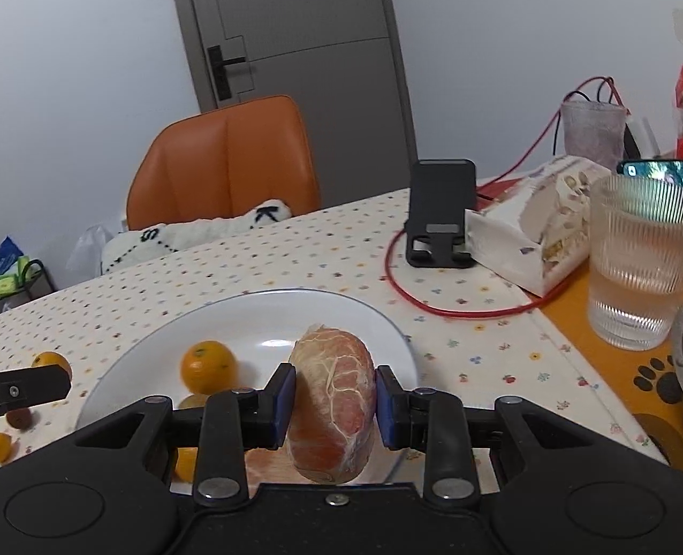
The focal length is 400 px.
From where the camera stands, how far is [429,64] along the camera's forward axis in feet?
4.487

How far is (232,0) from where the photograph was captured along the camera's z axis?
4.319ft

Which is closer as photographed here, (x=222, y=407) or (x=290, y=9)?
(x=222, y=407)

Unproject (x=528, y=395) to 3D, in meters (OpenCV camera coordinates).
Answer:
(0.109, 0.069, 0.209)

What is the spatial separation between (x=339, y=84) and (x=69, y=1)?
1.318m

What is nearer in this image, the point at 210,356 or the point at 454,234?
the point at 210,356

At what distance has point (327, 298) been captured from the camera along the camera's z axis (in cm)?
27.2

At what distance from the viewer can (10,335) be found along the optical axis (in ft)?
1.332

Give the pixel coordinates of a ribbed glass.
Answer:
[646,267]

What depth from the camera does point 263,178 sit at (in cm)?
76.9

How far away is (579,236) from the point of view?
281 millimetres

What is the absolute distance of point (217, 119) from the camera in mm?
816

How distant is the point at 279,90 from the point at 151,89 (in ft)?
1.827

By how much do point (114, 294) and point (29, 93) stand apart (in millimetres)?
1625

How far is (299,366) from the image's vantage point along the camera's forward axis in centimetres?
13.5

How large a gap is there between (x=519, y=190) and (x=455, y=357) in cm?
15.0

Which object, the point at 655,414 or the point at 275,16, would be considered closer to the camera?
the point at 655,414

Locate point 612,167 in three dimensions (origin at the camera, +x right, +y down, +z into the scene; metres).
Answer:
(0.285, -0.115, 0.338)
